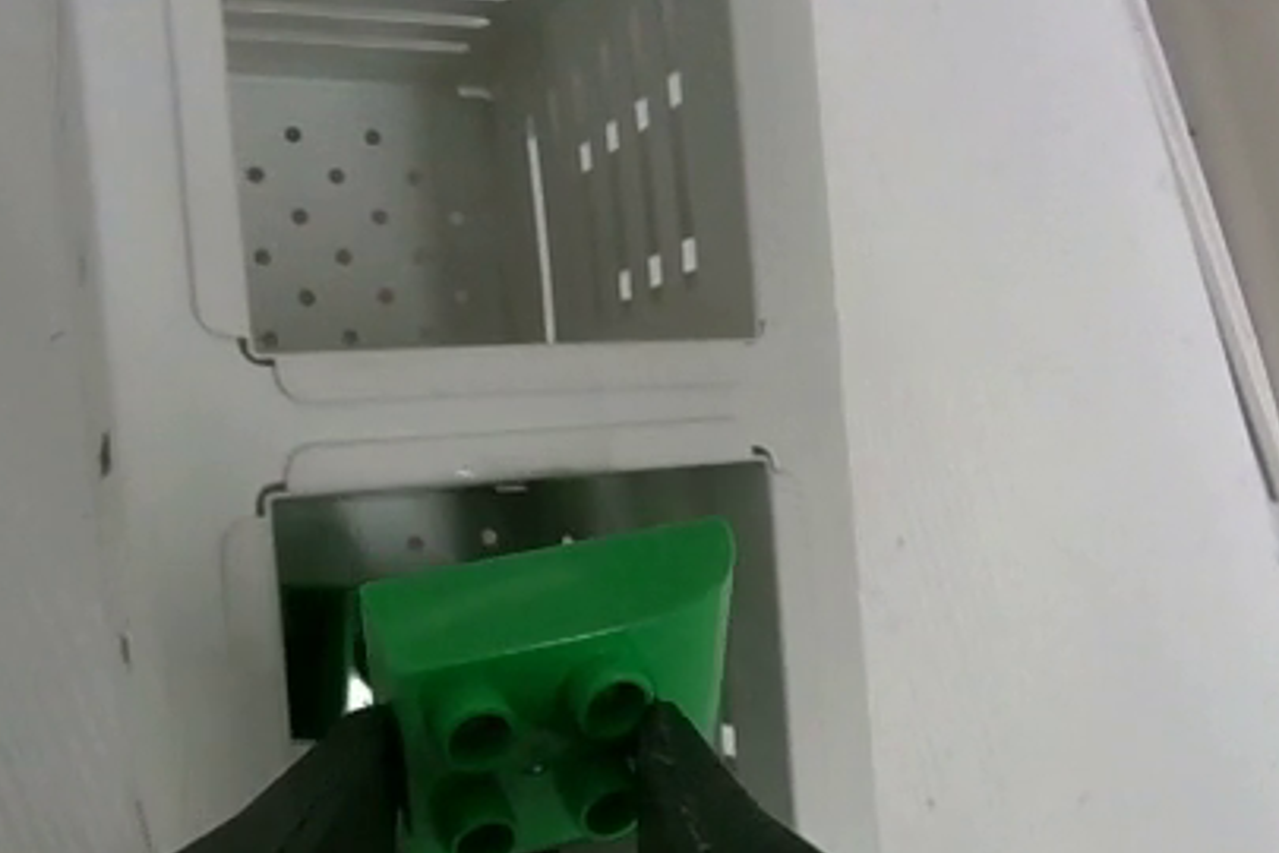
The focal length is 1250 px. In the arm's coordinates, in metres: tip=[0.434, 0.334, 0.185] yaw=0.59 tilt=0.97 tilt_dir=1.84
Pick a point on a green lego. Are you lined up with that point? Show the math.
Green lego: pixel (516, 668)
Spot straight below the gripper: (518, 735)
Gap right in the picture ≈ -0.004 m
Gap up in the picture ≈ 0.009 m
Picture right, in the arm's axes = (cos(yaw), sin(yaw)) = (cos(0.59), sin(0.59)) = (0.831, 0.556)
Picture up, in the arm's axes = (-sin(yaw), cos(yaw)) = (-0.556, 0.831)
Move = gap right * picture right + gap up * picture up = -0.004 * (0.831, 0.556) + 0.009 * (-0.556, 0.831) = (-0.008, 0.005) m
Goal = tip + move = (0.434, 0.334) + (-0.008, 0.005) = (0.426, 0.339) m
Distance to move = sqrt((-0.008)^2 + 0.005^2) = 0.009 m
Lined up (within 0.02 m)? 0.009 < 0.02, so yes
